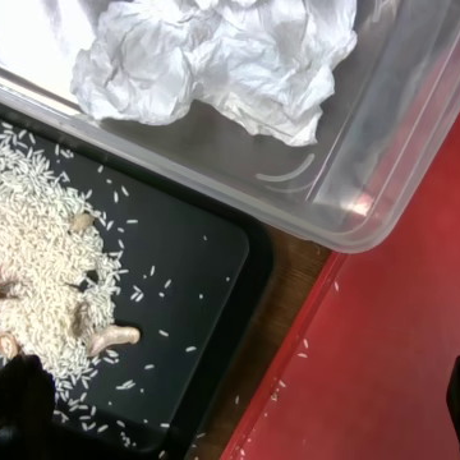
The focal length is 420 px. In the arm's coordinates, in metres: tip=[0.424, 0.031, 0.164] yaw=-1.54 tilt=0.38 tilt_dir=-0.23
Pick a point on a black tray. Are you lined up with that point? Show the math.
Black tray: pixel (187, 256)
Spot straight below the gripper: (222, 260)
Gap right in the image ≈ -0.022 m
Gap up in the image ≈ 0.003 m
Image right, in the arm's axes = (cos(yaw), sin(yaw)) = (cos(-1.54), sin(-1.54)) = (0.031, -1.000)
Image up, in the arm's axes = (-sin(yaw), cos(yaw)) = (1.000, 0.031)
Move = gap right × image right + gap up × image up = -0.022 × (0.031, -1.000) + 0.003 × (1.000, 0.031) = (0.002, 0.022) m
New position = tip + move = (0.424, 0.031) + (0.002, 0.022) = (0.426, 0.053) m
Distance to move = √(0.002² + 0.022²) = 0.022 m
Lined up (within 0.02 m)? 0.022 ≥ 0.02, so no
